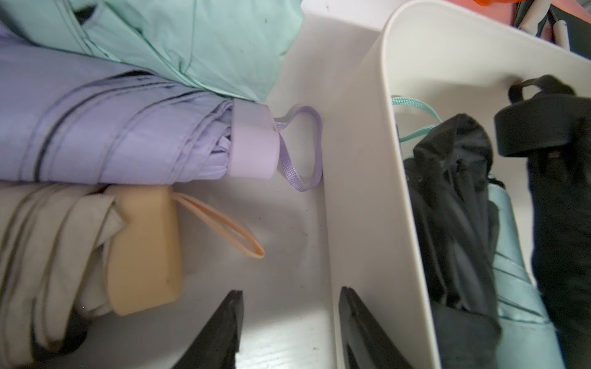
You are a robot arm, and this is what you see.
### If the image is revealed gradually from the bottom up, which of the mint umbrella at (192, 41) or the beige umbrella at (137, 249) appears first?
The beige umbrella.

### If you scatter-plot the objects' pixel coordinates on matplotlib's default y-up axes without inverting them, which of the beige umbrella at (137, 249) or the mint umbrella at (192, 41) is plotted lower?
The mint umbrella.

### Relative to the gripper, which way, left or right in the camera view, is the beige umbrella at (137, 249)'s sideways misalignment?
Left.

